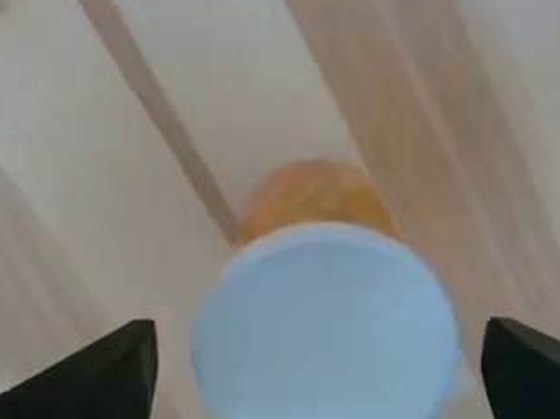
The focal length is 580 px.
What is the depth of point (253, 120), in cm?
14.9
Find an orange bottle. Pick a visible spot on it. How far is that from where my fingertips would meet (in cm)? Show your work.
Where the fingertips would meet: at (324, 344), depth ≈ 10.9 cm
Orange bottle: at (321, 341), depth ≈ 9.8 cm
Forward = object depth - fingertip depth = 9.8 - 10.9 = -1.1 cm
Right of the fingertips ≈ -0.2 cm
Down from the fingertips ≈ -0.2 cm
Total distance = √(forward² + right² + down²) = √((-1.1)² + (-0.2)² + (-0.2)²) = 1.1 cm
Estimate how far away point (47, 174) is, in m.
0.16
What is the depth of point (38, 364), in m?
0.18
